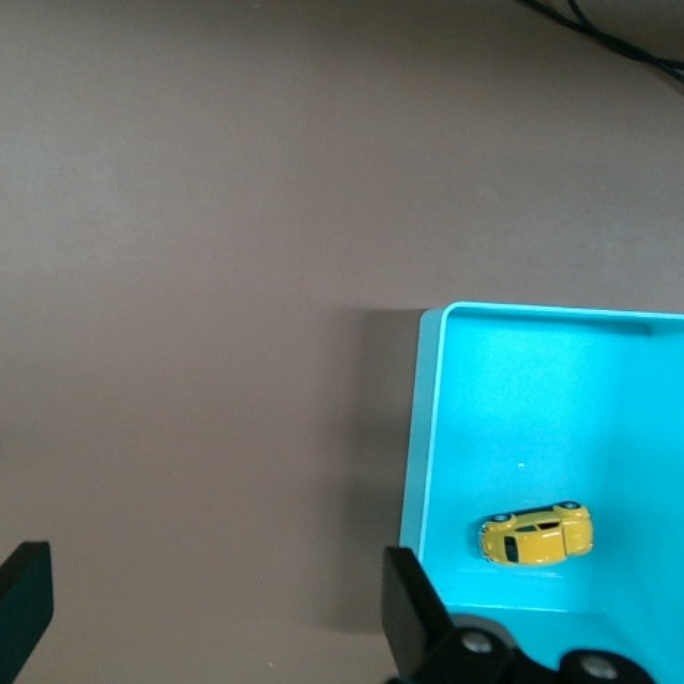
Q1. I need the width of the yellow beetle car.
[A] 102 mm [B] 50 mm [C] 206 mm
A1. [B]

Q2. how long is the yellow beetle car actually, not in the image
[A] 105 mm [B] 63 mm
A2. [A]

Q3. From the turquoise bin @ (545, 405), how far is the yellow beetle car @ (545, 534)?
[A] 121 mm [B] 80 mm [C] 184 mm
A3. [A]

